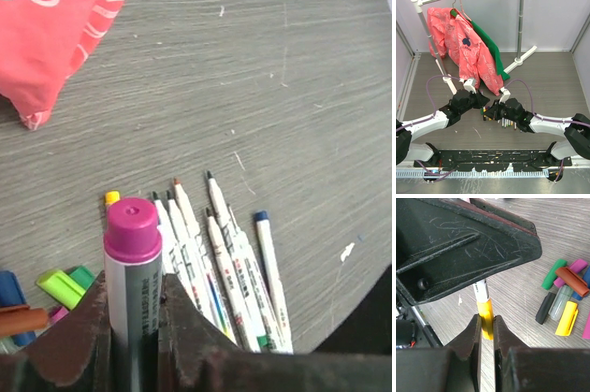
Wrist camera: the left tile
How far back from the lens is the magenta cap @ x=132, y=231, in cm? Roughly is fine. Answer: approximately 9 centimeters
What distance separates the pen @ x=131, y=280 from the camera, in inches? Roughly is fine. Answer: approximately 4 inches
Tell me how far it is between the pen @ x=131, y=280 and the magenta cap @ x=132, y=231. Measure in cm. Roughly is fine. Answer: approximately 1 centimeter
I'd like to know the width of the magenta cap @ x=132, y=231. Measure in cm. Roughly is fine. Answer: approximately 1 centimeter
